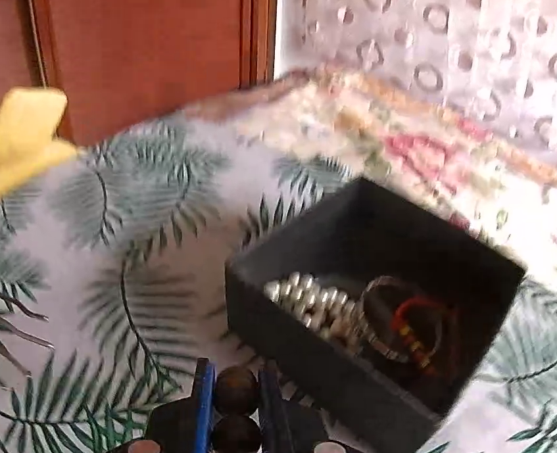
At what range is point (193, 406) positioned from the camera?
0.09 meters

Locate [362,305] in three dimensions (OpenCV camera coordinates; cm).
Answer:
(4.9, 4.5, 22.9)

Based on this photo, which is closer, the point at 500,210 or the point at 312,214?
the point at 312,214

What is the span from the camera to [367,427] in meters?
0.17

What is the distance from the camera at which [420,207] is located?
0.826 ft

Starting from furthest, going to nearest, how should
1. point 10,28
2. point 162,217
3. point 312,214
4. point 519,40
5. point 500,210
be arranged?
1. point 519,40
2. point 500,210
3. point 10,28
4. point 162,217
5. point 312,214

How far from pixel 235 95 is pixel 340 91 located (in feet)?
1.16

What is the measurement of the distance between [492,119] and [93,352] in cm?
206.5

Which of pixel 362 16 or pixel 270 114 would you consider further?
pixel 362 16

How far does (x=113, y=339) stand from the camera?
0.23 m

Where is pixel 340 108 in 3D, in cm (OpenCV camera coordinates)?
(19.4, -36.1, 119.6)

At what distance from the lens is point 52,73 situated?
76.5 cm

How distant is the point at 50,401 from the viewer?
0.19 meters

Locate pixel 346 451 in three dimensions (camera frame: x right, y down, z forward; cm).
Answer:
(1.6, 4.8, 7.7)

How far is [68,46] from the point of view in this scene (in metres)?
0.77

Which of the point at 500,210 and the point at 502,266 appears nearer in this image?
the point at 502,266

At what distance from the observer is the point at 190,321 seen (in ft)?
0.79

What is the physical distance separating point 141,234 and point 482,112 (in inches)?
77.76

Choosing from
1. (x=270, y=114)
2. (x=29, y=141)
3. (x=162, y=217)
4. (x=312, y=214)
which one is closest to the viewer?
(x=312, y=214)

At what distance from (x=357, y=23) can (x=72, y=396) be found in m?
2.19

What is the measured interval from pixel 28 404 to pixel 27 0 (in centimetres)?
83.8

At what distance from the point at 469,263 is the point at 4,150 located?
0.63 metres

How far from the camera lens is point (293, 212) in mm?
332
